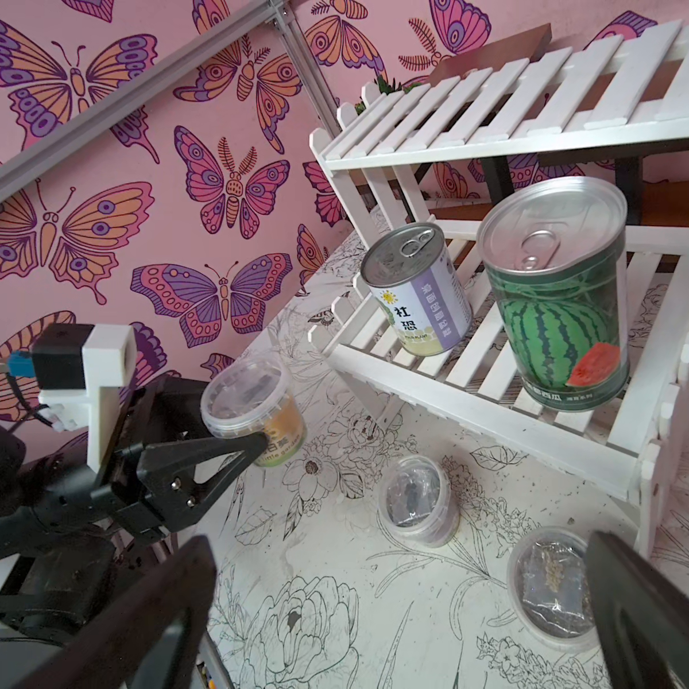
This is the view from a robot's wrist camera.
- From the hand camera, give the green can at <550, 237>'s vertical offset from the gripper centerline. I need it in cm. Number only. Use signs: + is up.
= 4.1
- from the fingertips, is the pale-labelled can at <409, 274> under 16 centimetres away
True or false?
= False
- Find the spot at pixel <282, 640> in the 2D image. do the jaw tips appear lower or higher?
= Higher
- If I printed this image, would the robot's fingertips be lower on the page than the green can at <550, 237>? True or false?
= True
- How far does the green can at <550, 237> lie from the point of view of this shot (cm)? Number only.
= 20.2
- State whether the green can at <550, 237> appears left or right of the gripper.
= right
